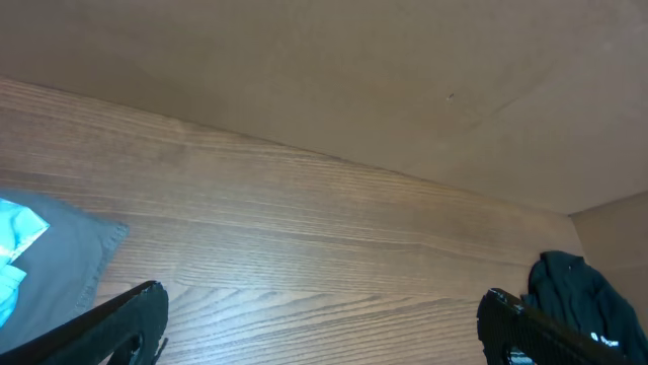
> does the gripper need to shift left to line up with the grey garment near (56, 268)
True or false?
True.
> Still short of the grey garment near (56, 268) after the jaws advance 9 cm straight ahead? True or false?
True.
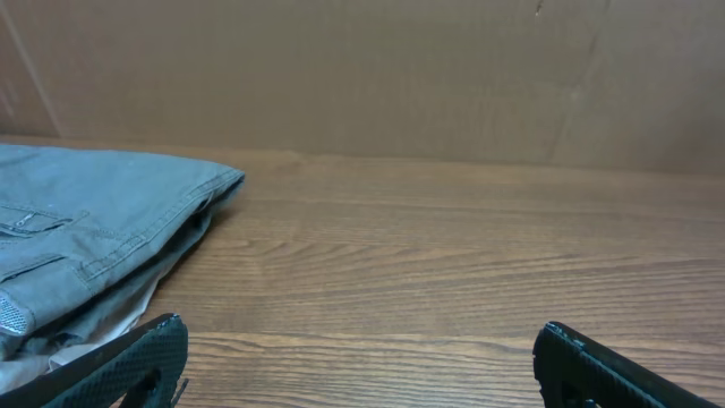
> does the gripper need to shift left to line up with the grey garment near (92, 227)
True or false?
True.
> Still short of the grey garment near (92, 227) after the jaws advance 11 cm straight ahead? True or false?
True.
